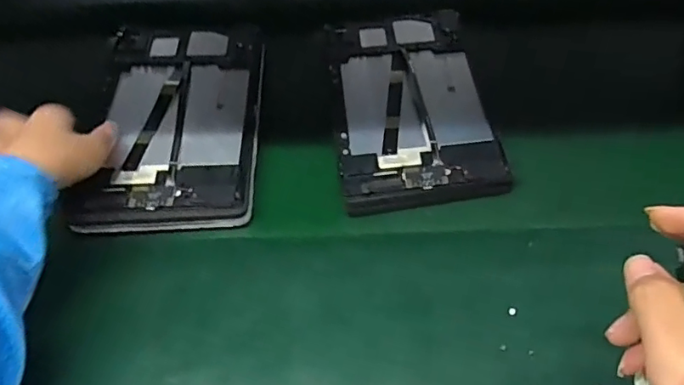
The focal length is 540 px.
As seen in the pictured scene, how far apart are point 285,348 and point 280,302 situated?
0.036 meters

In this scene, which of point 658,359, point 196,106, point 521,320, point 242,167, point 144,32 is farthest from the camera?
point 144,32

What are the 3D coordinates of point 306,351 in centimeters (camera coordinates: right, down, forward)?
(-2.7, 12.1, 41.0)

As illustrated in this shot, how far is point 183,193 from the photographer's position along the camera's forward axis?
0.486 m

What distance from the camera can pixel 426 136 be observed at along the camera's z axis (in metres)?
0.501

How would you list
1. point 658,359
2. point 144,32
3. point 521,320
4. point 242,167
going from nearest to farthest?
point 658,359
point 521,320
point 242,167
point 144,32

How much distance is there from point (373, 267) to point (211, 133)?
0.207 meters

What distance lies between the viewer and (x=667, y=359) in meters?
0.190

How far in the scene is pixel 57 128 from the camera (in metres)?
0.459

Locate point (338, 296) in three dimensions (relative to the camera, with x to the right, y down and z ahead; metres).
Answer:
(-0.002, 0.082, 0.427)

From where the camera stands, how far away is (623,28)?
0.589m

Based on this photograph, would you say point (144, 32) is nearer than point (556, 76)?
No

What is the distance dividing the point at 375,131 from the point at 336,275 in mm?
151

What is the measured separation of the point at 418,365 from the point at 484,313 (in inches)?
2.57

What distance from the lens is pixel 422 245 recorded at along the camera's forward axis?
1.451 ft

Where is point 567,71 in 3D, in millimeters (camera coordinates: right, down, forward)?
(231, -123, 544)

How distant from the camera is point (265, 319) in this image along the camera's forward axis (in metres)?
0.424

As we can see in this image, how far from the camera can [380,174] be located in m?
0.483

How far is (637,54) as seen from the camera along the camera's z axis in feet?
1.781

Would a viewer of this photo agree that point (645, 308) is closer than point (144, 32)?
Yes

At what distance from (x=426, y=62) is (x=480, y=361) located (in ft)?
1.017

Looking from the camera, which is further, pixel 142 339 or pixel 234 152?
pixel 234 152

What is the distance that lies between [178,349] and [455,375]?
208mm
